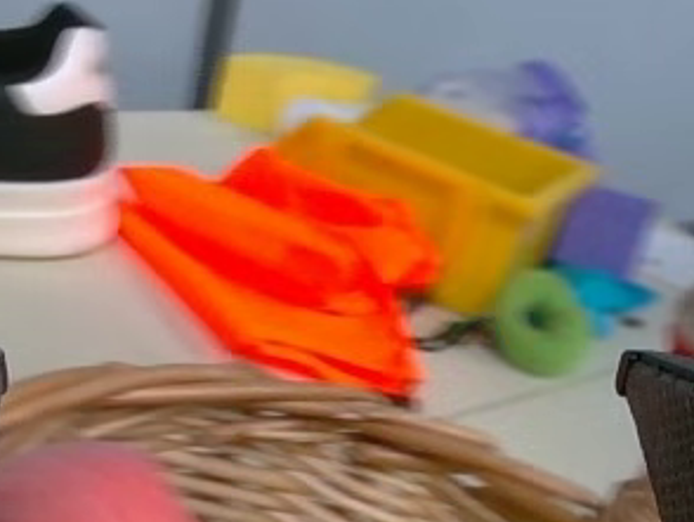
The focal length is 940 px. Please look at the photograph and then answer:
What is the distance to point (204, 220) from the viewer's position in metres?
0.49

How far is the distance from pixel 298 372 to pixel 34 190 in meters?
0.16

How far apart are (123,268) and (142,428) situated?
0.913ft

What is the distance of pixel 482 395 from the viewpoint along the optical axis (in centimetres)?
45.9

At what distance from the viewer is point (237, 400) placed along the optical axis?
217 millimetres

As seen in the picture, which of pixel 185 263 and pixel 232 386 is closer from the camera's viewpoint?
pixel 232 386

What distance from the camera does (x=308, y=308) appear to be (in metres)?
0.47

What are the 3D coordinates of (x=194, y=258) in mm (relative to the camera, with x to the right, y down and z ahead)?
(-80, -1, 485)

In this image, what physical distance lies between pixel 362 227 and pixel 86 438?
0.30 meters

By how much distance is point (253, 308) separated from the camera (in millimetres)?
450

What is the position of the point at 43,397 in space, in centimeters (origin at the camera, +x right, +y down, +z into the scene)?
(-6.2, 2.8, 18.4)

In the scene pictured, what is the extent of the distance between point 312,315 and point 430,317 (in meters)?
0.08

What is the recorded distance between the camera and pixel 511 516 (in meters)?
0.22

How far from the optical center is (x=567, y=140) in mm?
696

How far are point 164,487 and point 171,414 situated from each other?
0.05 meters

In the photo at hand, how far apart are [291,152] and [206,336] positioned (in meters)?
0.14

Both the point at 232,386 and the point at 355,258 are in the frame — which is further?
the point at 355,258

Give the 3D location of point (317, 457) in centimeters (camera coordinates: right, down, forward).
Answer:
(-0.7, 4.9, 23.0)

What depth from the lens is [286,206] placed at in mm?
506

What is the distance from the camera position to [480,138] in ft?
1.99
